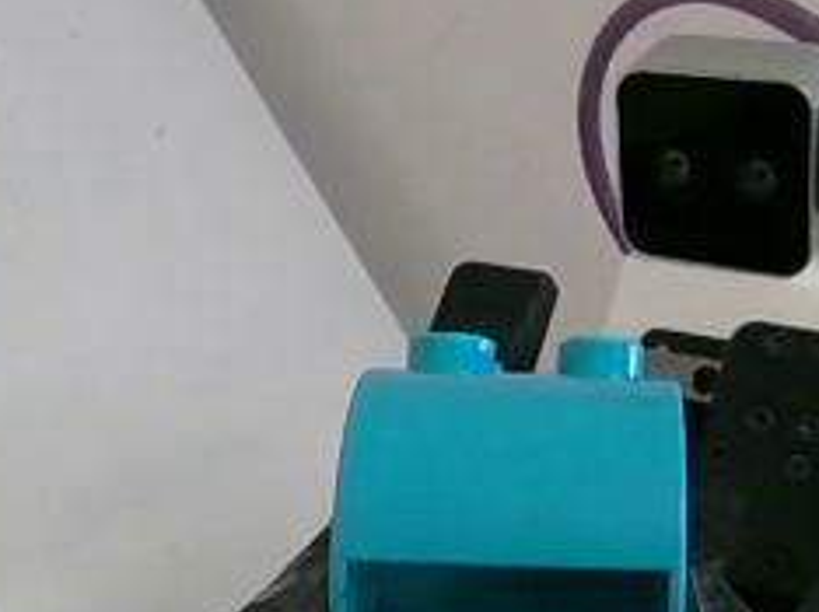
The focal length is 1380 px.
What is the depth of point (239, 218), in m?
0.76
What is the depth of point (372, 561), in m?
0.12
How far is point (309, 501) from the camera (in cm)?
68.9
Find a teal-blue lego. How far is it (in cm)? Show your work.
Location: (509, 501)
Opposite edges: (335, 538), (685, 551)
Span in pixels = sqrt((685 - 335)^2 + (551 - 538)^2) = 350 px
Actual span: about 3.1 cm
Depth = focal length * actual span / span in pixels = 1380 * 3.1 / 350 = 12.2 cm
